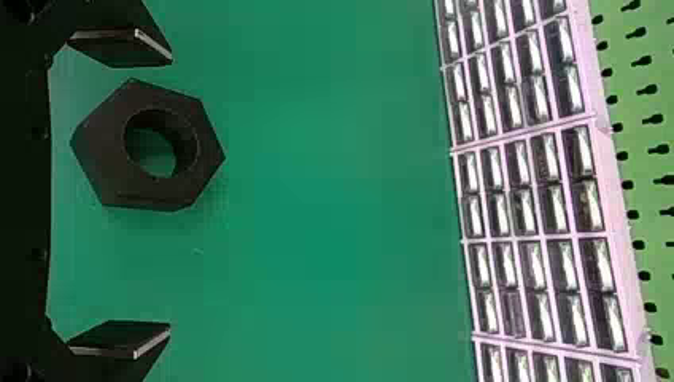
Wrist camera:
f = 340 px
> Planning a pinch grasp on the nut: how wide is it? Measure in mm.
~88 millimeters
